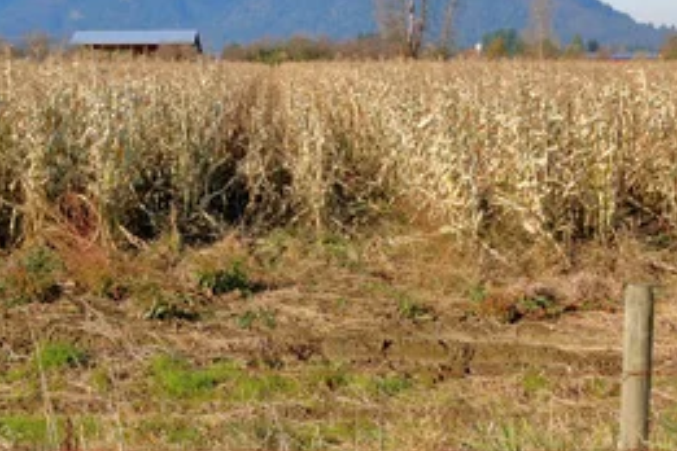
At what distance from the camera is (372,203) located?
1254 centimetres

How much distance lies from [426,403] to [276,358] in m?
1.29

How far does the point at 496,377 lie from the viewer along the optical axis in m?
7.51

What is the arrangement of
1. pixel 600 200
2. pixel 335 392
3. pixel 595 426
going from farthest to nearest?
pixel 600 200 > pixel 335 392 > pixel 595 426

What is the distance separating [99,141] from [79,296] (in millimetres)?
2340

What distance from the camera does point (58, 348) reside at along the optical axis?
24.9 ft

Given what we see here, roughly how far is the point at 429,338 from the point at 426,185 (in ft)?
11.6

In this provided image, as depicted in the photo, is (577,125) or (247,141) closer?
(577,125)

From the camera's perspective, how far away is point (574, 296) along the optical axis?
947 centimetres

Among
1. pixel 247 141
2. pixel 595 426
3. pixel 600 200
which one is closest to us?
pixel 595 426

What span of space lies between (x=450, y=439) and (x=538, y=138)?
5.84m

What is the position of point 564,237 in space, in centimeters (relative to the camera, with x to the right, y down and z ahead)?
(203, 11, 1121)

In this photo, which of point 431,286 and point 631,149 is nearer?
point 431,286

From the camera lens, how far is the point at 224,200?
12143 mm

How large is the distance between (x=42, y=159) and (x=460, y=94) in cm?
467

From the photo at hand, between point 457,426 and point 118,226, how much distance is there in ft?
18.4

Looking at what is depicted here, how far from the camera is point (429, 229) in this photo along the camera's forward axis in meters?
11.7

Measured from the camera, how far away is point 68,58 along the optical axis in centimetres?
1652

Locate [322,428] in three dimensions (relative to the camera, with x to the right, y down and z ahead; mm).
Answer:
(-81, 1039, 6172)

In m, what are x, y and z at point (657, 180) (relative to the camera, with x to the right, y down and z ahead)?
(2.99, -0.42, 11.78)

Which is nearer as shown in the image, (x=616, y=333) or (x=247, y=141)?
(x=616, y=333)

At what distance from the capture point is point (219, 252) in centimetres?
1065

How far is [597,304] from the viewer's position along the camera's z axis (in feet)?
30.9
